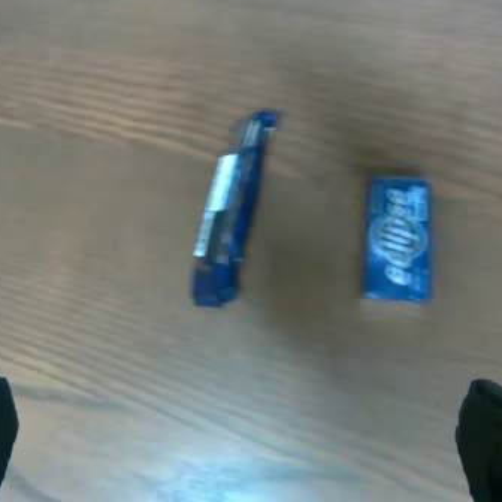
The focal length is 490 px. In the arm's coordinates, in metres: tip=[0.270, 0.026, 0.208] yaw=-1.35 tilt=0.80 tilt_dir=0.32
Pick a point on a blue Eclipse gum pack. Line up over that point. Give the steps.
Blue Eclipse gum pack: pixel (399, 194)
Going straight down, the gripper lands at: (264, 404)
Offset right in the picture ≈ 0.090 m
Offset up in the picture ≈ 0.128 m
Picture right, in the arm's axes = (cos(yaw), sin(yaw)) = (cos(-1.35), sin(-1.35)) = (0.219, -0.976)
Picture up, in the arm's axes = (-sin(yaw), cos(yaw)) = (0.976, 0.219)
Move = offset right * picture right + offset up * picture up = 0.090 * (0.219, -0.976) + 0.128 * (0.976, 0.219) = (0.145, -0.060) m
Goal = tip + move = (0.270, 0.026) + (0.145, -0.060) = (0.415, -0.034) m
Distance to move = sqrt(0.145^2 + (-0.060)^2) = 0.157 m
Lined up before moving (within 0.02 m)? 0.157 >= 0.02, so no
